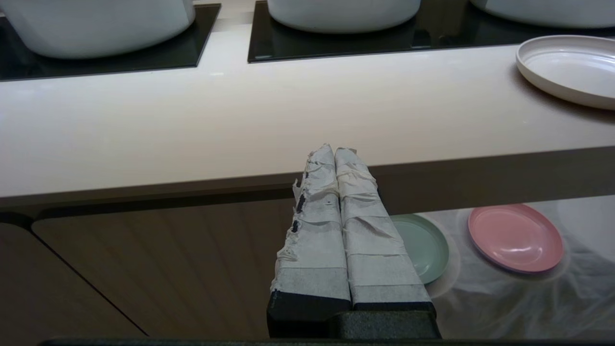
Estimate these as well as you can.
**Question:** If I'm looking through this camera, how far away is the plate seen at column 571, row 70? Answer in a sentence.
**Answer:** In camera coordinates, the plate seen at column 571, row 70 has a depth of 45.8 cm.

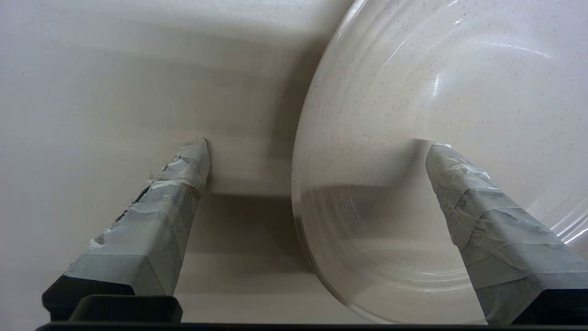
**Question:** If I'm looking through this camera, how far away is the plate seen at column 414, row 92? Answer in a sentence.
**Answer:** In camera coordinates, the plate seen at column 414, row 92 has a depth of 12.8 cm.

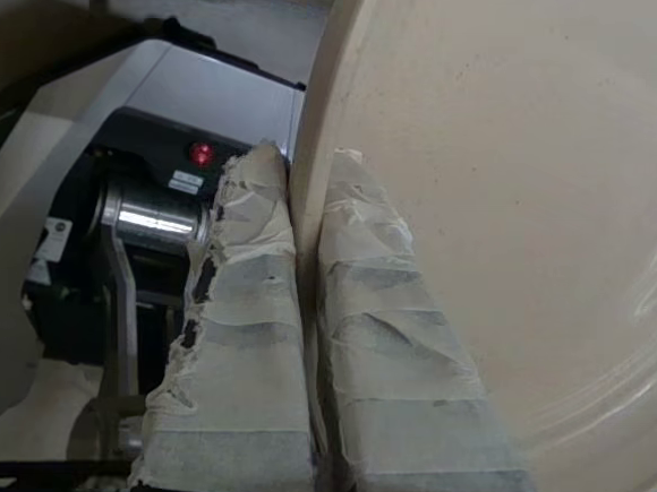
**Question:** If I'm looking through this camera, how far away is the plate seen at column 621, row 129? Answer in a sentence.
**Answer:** In camera coordinates, the plate seen at column 621, row 129 has a depth of 18.5 cm.

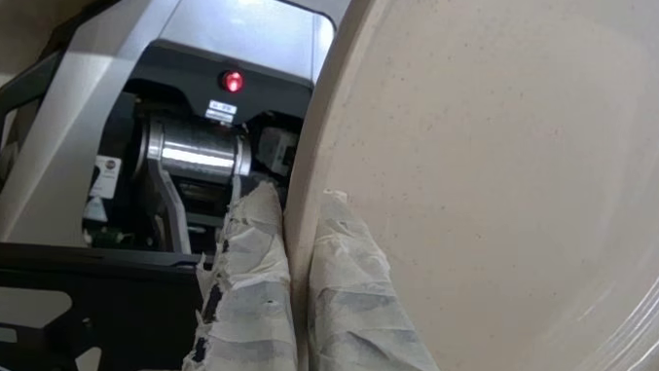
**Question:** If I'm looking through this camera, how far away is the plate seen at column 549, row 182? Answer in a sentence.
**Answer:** In camera coordinates, the plate seen at column 549, row 182 has a depth of 19.3 cm.

